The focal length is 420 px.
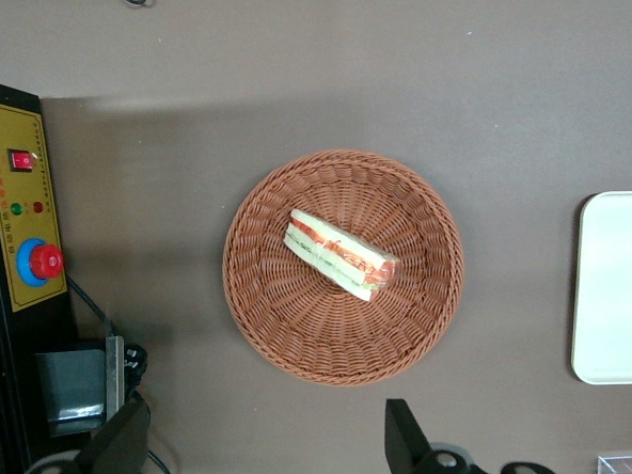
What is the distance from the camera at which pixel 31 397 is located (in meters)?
0.49

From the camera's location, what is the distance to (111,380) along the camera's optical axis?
0.51m

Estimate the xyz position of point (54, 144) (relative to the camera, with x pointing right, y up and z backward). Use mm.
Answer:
(-345, 122, -554)

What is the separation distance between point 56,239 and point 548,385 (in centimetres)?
69.8

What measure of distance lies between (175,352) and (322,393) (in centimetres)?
21.5

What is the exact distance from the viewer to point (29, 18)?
536 mm

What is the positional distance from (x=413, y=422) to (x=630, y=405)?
633 millimetres

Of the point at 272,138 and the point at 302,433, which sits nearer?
the point at 272,138

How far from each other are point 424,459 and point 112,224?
553 mm

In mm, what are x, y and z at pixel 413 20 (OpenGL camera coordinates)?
(123, 272, -517)

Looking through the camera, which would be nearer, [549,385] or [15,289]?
[15,289]

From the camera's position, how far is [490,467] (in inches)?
23.13

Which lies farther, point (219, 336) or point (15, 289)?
point (219, 336)

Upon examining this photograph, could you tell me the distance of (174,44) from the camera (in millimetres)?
533

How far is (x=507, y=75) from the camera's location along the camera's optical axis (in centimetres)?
52.0

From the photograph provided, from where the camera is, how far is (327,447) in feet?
1.95

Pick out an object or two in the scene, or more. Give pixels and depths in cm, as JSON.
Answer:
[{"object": "sandwich", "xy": [340, 253], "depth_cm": 45.2}, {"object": "round reddish-brown basket", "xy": [302, 333], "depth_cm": 55.8}, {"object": "cream tray", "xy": [621, 288], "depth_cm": 54.6}, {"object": "red button", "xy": [47, 262], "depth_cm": 50.9}]

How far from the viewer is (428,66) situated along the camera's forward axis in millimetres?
523
